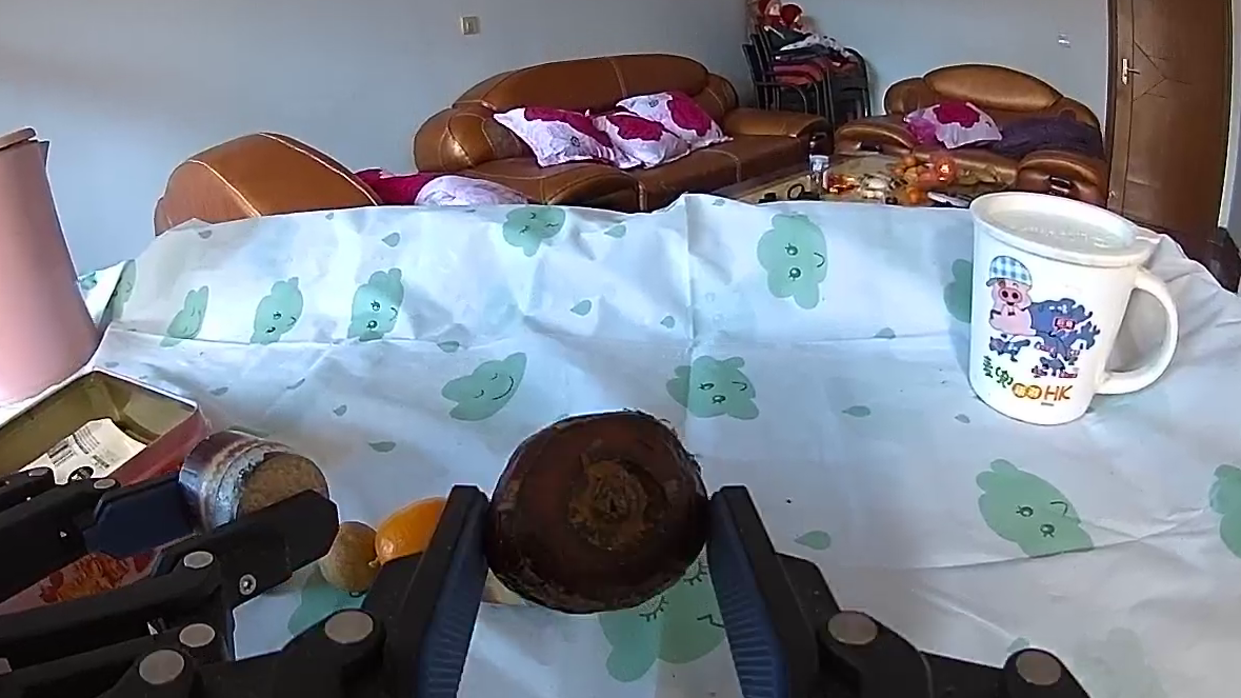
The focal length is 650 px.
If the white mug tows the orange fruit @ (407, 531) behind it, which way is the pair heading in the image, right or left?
Right
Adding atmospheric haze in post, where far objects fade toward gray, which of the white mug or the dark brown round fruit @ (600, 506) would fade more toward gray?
The white mug
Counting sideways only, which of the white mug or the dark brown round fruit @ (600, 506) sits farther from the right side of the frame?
The dark brown round fruit
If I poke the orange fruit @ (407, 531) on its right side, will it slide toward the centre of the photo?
No
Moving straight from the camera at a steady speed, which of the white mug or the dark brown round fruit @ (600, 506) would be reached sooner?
The dark brown round fruit
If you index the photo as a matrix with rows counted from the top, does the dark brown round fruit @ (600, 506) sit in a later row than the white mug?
Yes
